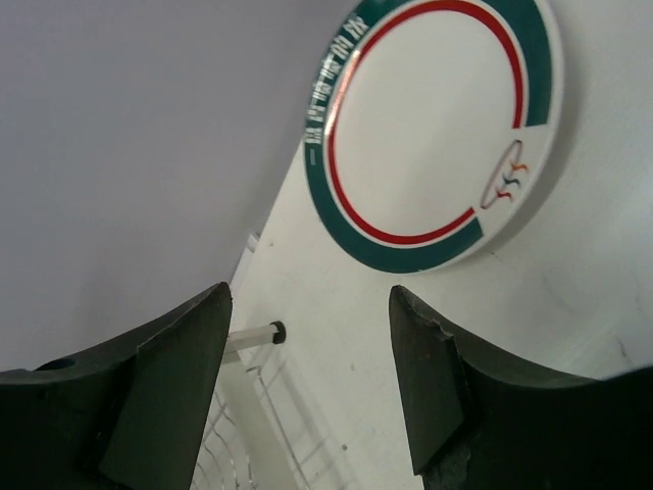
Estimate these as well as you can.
* **relative depth the point at (180, 265) wrt the point at (618, 64) (mm):** 252
* **more remote of the point at (462, 42) and the point at (388, 180):** point at (388, 180)
* **the point at (38, 61) depth value (mm):** 253
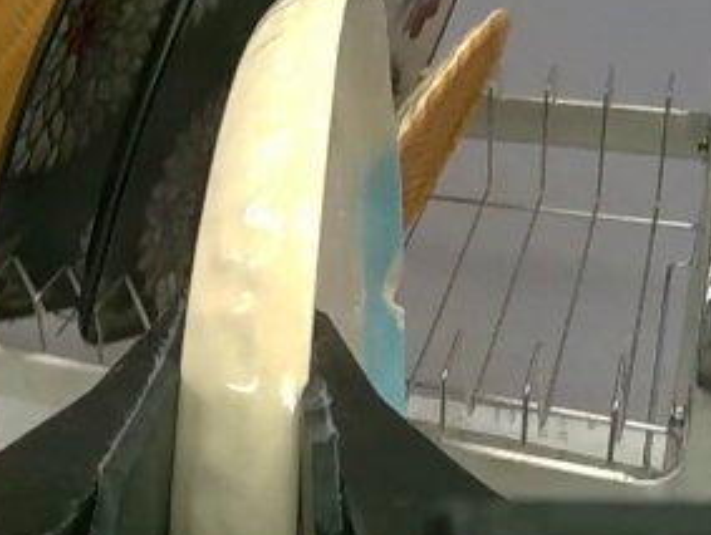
* **relative depth the point at (435, 332) wrt the point at (154, 375) (mm):** 715
* **more remote of the point at (159, 450) and the point at (96, 162):** point at (96, 162)
* **the point at (124, 270) depth value (mm):** 394
